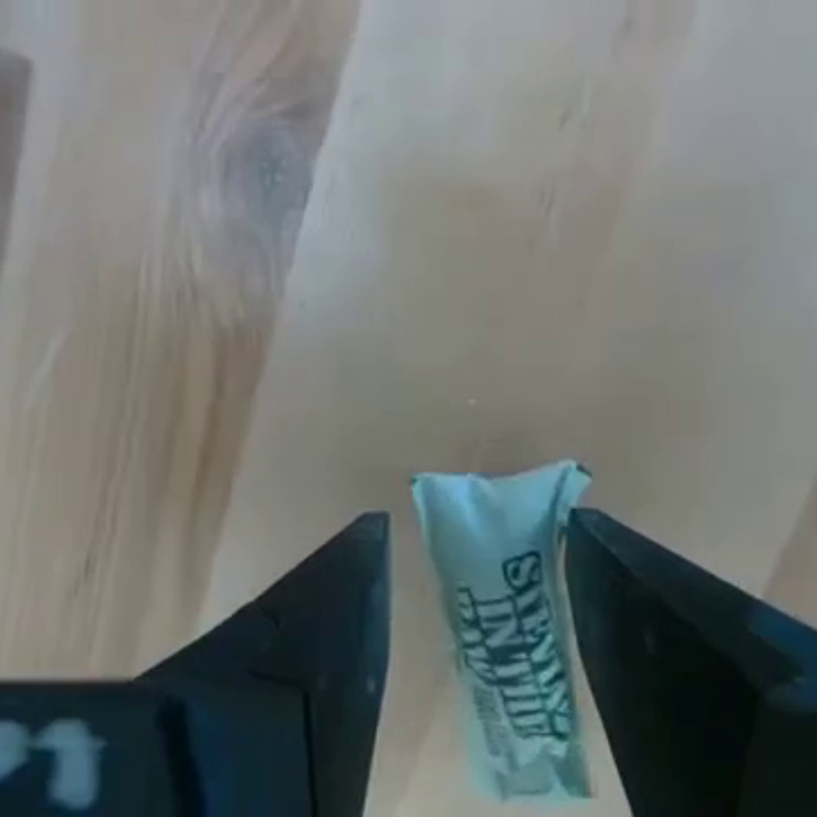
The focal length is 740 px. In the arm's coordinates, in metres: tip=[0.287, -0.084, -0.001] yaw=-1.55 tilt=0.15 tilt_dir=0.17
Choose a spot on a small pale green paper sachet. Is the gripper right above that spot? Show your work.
Small pale green paper sachet: at (491, 518)
Where the gripper would land: (485, 540)
Offset right in the image ≈ 0.001 m
Offset up in the image ≈ 0.003 m
Image right, in the arm's axes = (cos(yaw), sin(yaw)) = (cos(-1.55), sin(-1.55)) = (0.021, -1.000)
Image up, in the arm's axes = (-sin(yaw), cos(yaw)) = (1.000, 0.021)
Move = offset right × image right + offset up × image up = 0.001 × (0.021, -1.000) + 0.003 × (1.000, 0.021) = (0.003, -0.001) m
New position = tip + move = (0.287, -0.084) + (0.003, -0.001) = (0.290, -0.085) m
Length of the move = √(0.003² + (-0.001)²) = 0.003 m
Lined up (within 0.02 m)? 0.003 < 0.02, so yes
